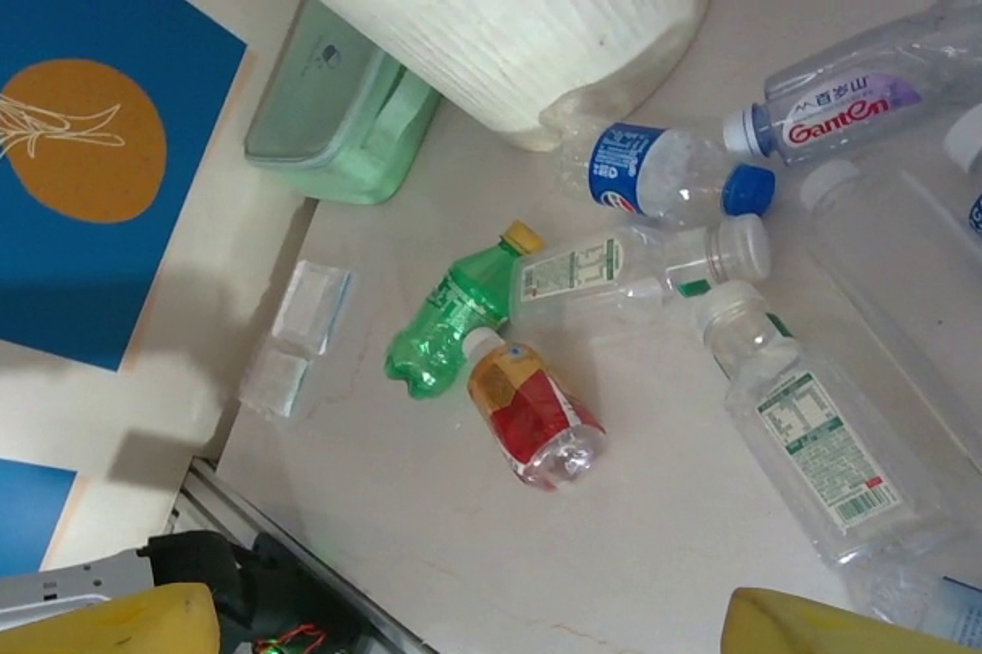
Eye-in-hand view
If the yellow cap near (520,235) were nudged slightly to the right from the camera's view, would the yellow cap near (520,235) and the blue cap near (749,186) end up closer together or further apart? closer together
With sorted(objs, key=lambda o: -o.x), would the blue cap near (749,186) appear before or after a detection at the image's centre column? before
